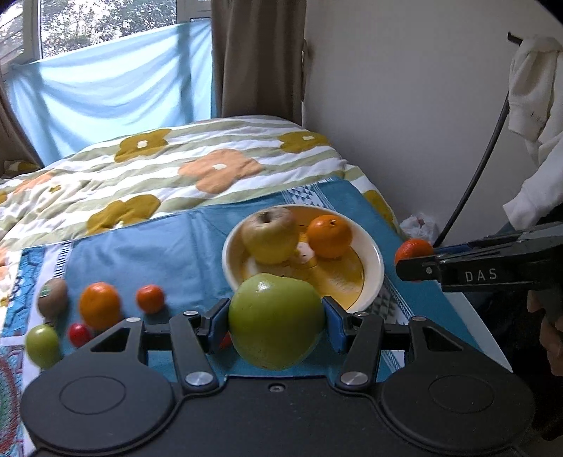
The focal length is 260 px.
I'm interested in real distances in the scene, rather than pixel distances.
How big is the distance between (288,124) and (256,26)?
0.602 m

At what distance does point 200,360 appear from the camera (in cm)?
7.1

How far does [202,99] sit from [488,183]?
5.077 feet

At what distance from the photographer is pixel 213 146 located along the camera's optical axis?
1.016 meters

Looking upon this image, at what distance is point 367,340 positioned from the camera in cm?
8.3

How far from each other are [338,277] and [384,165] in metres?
0.849

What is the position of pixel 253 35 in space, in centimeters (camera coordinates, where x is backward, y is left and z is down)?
(-106.5, 12.5, -110.9)

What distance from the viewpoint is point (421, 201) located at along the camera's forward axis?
876 mm

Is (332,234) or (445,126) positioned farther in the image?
(445,126)

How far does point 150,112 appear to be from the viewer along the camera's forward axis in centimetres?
130.6

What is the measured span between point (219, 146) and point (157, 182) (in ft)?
1.061

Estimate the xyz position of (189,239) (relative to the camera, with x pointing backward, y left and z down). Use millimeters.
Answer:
(-379, 131, -8)

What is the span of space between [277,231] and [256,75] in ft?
4.405

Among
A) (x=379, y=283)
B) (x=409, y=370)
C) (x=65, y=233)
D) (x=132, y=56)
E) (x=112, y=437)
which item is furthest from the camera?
(x=132, y=56)

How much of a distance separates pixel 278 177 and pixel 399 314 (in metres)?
0.672

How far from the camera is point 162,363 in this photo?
0.800ft

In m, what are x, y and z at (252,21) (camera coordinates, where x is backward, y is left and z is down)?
(-1.000, 0.129, -1.170)

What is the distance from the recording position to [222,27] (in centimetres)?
102.4

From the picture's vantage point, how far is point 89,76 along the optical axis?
0.967m

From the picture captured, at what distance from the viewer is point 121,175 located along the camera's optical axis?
87.0 centimetres

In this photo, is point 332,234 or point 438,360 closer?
point 438,360

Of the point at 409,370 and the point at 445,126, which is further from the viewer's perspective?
the point at 445,126

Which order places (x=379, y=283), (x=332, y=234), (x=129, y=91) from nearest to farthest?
(x=379, y=283)
(x=332, y=234)
(x=129, y=91)
